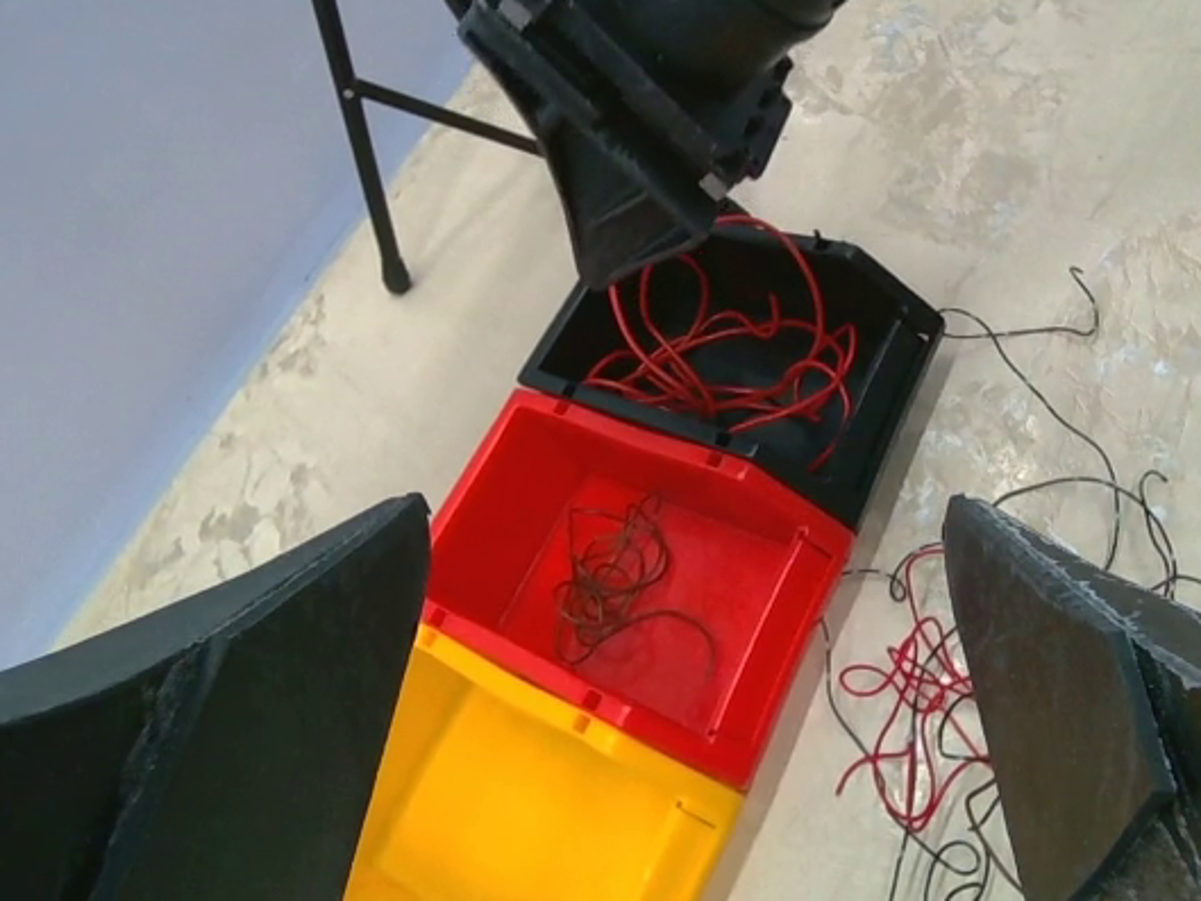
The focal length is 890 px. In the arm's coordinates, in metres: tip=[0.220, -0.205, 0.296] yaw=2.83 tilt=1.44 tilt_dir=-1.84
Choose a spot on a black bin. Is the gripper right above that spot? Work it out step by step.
Black bin: at (750, 266)
Going straight down, the gripper lands at: (930, 782)
Gap right in the image ≈ -0.054 m
Gap up in the image ≈ 0.247 m
Image right, in the arm's axes = (cos(yaw), sin(yaw)) = (cos(2.83), sin(2.83)) = (-0.952, 0.307)
Image up, in the arm's axes = (-sin(yaw), cos(yaw)) = (-0.307, -0.952)
Move = gap right * image right + gap up * image up = -0.054 * (-0.952, 0.307) + 0.247 * (-0.307, -0.952) = (-0.024, -0.252) m
Goal = tip + move = (0.220, -0.205) + (-0.024, -0.252) = (0.196, -0.457) m
Length of the move = sqrt((-0.024)^2 + (-0.252)^2) = 0.253 m
Lined up (within 0.02 m)? 0.253 >= 0.02, so no
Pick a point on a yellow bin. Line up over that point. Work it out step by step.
Yellow bin: at (514, 800)
Going straight down, the gripper lands at: (930, 782)
Gap right in the image ≈ -0.196 m
Gap up in the image ≈ 0.003 m
Image right, in the arm's axes = (cos(yaw), sin(yaw)) = (cos(2.83), sin(2.83)) = (-0.952, 0.307)
Image up, in the arm's axes = (-sin(yaw), cos(yaw)) = (-0.307, -0.952)
Move = gap right * image right + gap up * image up = -0.196 * (-0.952, 0.307) + 0.003 * (-0.307, -0.952) = (0.186, -0.063) m
Goal = tip + move = (0.220, -0.205) + (0.186, -0.063) = (0.406, -0.268) m
Length of the move = sqrt(0.186^2 + (-0.063)^2) = 0.196 m
Lined up before the move (within 0.02 m)? 0.196 >= 0.02, so no
